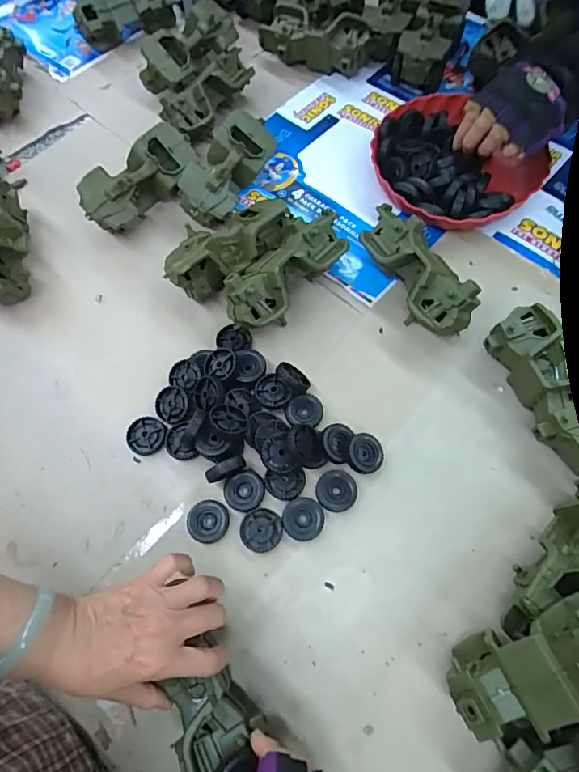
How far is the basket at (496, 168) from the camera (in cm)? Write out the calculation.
Edges: (370, 158), (551, 158)
True size ≈ 26.0 cm
Size in pixels = 551 - 370 = 181 px
Focal length ≈ 470 px
Distance = focal length · true size / size in pixels = 470 · 26.0 / 181 = 67.5 cm
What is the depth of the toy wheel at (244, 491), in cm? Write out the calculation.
Edges: (245, 469), (245, 513)
True size ≈ 4.8 cm
Size in pixels = 513 - 469 = 44 px
Distance = focal length · true size / size in pixels = 470 · 4.8 / 44 = 51.3 cm
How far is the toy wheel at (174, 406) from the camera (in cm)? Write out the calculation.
Edges: (172, 386), (172, 425)
True size ≈ 4.7 cm
Size in pixels = 425 - 386 = 39 px
Distance = focal length · true size / size in pixels = 470 · 4.7 / 39 = 56.6 cm
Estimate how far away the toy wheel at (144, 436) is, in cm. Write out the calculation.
Edges: (125, 436), (166, 436)
True size ≈ 4.7 cm
Size in pixels = 166 - 125 = 41 px
Distance = focal length · true size / size in pixels = 470 · 4.7 / 41 = 53.9 cm
